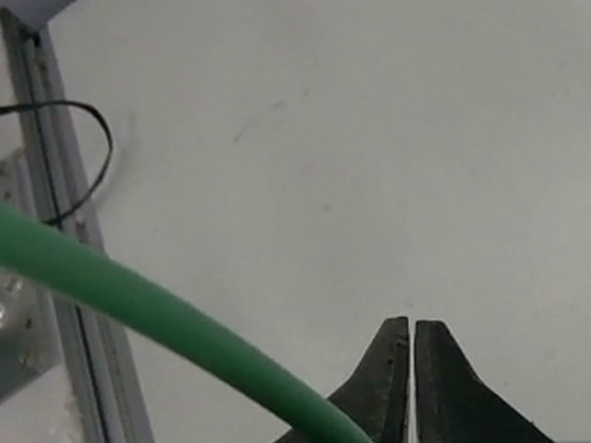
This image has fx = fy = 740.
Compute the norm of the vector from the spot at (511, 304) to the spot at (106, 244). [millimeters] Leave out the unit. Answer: 284
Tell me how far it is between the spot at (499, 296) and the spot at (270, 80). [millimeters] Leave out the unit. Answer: 234
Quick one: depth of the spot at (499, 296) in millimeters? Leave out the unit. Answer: 353
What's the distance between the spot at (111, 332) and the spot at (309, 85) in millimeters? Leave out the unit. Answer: 197
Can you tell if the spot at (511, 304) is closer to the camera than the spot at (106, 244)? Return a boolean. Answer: true
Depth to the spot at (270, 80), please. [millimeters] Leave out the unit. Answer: 508
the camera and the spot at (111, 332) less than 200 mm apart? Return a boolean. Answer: false
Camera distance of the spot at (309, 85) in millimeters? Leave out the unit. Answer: 486
